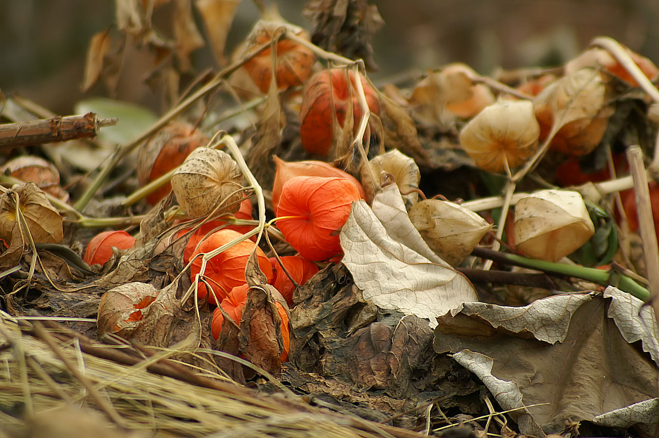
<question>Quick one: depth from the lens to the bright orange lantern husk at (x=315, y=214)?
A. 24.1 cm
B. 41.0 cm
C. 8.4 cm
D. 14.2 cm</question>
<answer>B.</answer>
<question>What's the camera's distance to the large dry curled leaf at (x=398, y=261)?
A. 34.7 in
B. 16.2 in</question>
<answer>B.</answer>
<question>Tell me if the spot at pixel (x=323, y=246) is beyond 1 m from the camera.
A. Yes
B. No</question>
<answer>B.</answer>
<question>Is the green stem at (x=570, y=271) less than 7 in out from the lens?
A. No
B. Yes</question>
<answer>A.</answer>
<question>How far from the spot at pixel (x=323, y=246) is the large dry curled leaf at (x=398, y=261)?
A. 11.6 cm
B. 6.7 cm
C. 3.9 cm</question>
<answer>C.</answer>
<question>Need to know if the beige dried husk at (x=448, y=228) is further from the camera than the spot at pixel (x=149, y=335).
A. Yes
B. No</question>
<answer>A.</answer>
